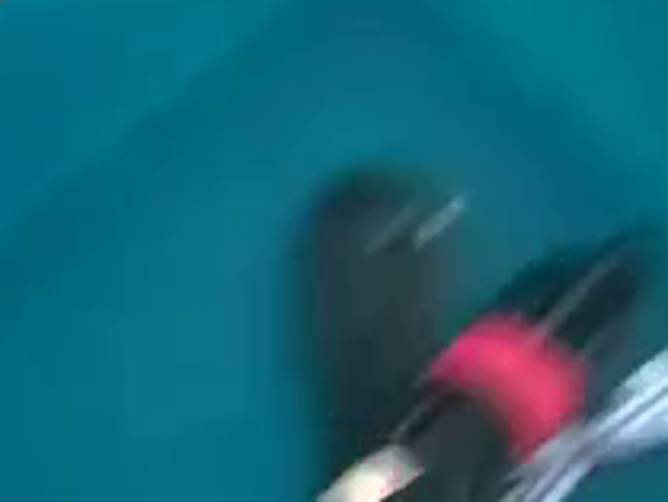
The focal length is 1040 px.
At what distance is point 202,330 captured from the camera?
27.1 centimetres

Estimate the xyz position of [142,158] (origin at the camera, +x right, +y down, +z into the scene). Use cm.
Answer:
(-4.5, -2.2, 28.1)

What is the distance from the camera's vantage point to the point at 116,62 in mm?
258

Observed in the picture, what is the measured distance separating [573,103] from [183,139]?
10.7 centimetres

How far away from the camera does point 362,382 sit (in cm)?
25.4

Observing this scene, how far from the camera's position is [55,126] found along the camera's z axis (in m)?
0.260

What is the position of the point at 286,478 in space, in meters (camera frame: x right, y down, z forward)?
(-0.011, 0.056, 0.263)

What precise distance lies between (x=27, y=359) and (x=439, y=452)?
0.101 meters

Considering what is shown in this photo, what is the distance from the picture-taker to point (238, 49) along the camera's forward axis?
290 mm

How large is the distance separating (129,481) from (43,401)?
0.089 ft

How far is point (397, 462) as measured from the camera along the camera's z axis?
22.8 cm

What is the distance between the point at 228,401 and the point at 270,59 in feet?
0.299

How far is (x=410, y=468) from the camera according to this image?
225 millimetres

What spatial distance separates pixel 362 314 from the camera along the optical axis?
25.7 cm

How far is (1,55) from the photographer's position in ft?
0.747

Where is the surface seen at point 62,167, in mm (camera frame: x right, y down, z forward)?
(-62, -19, 272)
